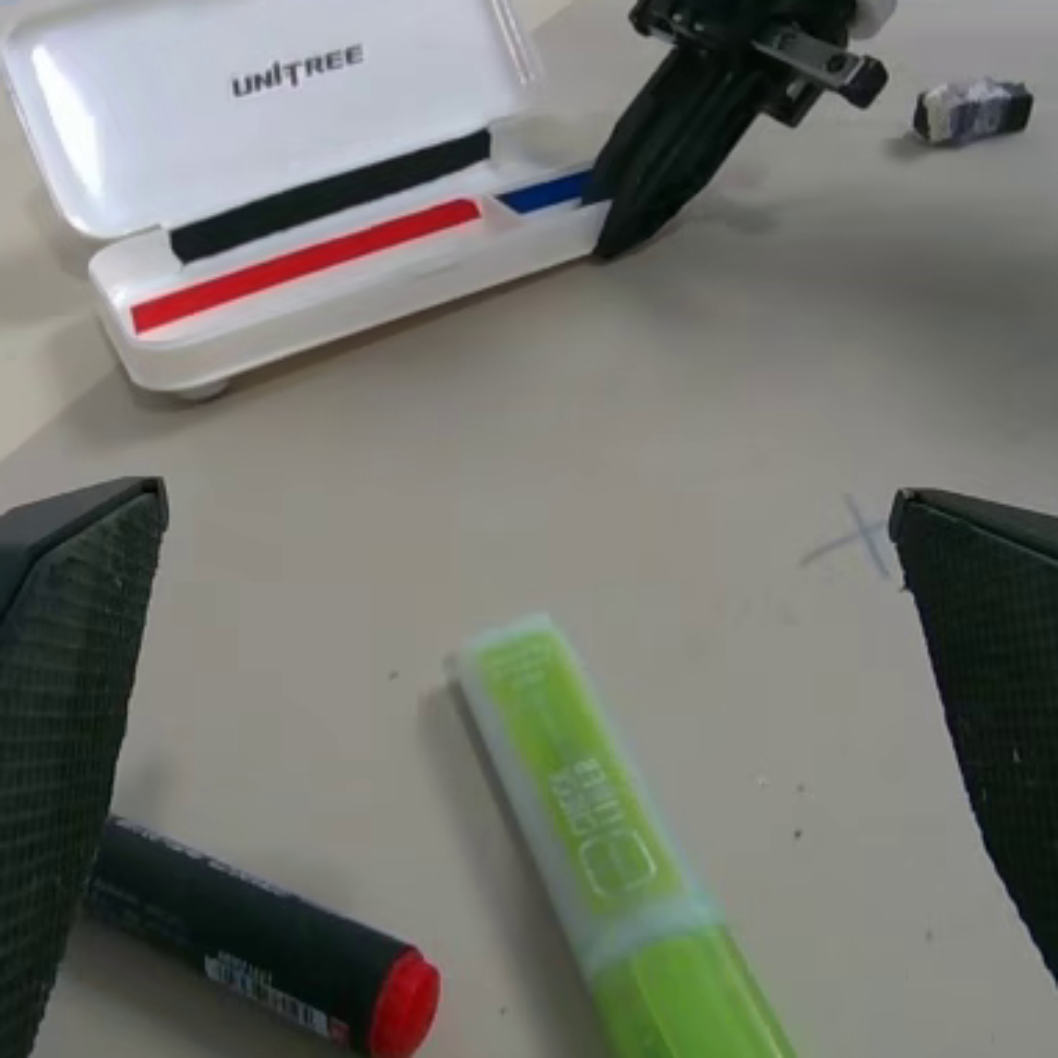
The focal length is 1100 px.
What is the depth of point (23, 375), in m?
0.37
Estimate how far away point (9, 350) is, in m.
0.39
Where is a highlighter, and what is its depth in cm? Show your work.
Pixel: (613, 895)
Opposite edges: (561, 922), (681, 858)
Size in pixels = √((681 - 561)² + (922 - 858)²) = 136 px
True size ≈ 2.3 cm
Distance = focal length × true size / size in pixels = 1100 × 2.3 / 136 = 18.6 cm
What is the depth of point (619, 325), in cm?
33.2
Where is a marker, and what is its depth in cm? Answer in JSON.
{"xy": [256, 945], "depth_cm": 18.3}
